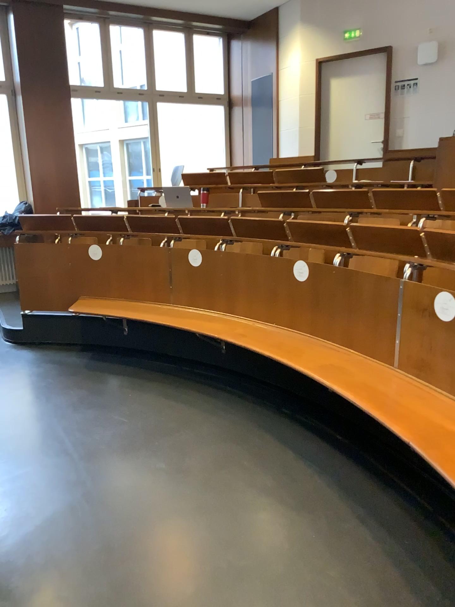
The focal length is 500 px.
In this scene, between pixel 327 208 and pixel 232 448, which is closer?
pixel 232 448

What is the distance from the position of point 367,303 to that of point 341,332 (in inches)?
12.0

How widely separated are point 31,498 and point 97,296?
2386 mm

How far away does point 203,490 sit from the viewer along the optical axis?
8.26ft

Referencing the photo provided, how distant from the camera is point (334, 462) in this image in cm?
273

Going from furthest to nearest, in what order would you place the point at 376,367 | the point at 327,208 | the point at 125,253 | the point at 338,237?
the point at 125,253, the point at 327,208, the point at 338,237, the point at 376,367

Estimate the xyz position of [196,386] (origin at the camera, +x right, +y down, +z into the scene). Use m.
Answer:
(-0.23, 0.68, 3.82)

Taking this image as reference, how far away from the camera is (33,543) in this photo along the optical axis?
7.18 ft

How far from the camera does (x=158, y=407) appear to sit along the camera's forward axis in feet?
11.4

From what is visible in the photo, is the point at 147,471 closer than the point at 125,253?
Yes

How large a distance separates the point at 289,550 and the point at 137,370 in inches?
91.9

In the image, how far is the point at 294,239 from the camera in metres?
3.56

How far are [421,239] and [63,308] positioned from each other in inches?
135

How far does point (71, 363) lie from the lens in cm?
435

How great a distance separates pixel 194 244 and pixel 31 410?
1.74 metres

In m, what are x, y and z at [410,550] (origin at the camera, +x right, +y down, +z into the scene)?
(0.76, 1.04, 2.08)

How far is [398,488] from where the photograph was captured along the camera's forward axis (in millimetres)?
2480

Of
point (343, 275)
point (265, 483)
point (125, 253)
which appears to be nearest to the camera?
point (265, 483)

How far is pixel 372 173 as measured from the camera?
4.88 metres

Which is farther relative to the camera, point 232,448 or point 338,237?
point 338,237

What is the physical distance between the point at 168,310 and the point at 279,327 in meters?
1.00

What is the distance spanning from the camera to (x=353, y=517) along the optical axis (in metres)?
2.29

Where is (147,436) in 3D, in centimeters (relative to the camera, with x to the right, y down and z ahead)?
(-49, 85, 307)
